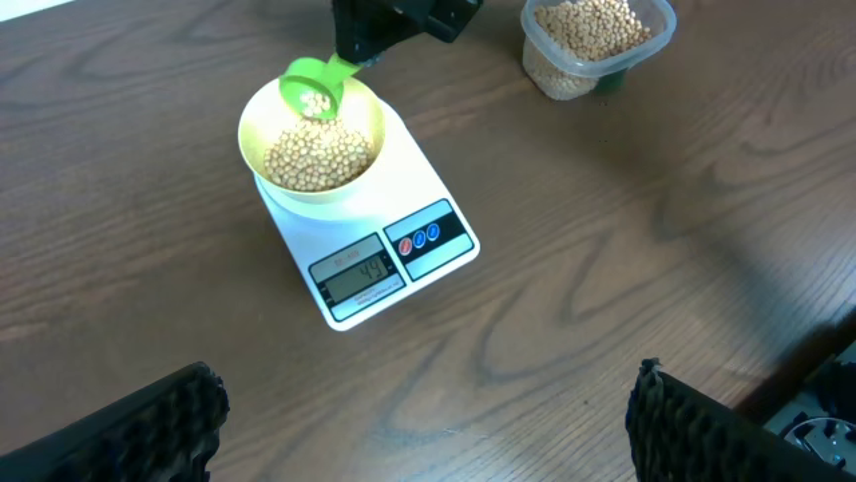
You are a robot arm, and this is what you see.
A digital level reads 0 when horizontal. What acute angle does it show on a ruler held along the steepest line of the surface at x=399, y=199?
3 degrees.
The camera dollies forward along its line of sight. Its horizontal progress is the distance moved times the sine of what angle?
23 degrees.
